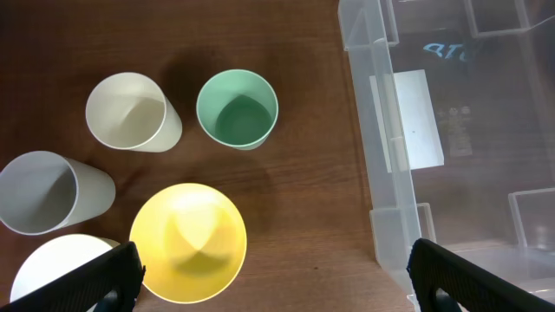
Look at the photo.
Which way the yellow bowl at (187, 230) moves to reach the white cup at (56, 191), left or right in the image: left.
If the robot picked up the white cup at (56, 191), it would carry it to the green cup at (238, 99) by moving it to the right in the frame.
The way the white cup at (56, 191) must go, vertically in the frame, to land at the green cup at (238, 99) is up.
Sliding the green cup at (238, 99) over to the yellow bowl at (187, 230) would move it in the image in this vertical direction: down.
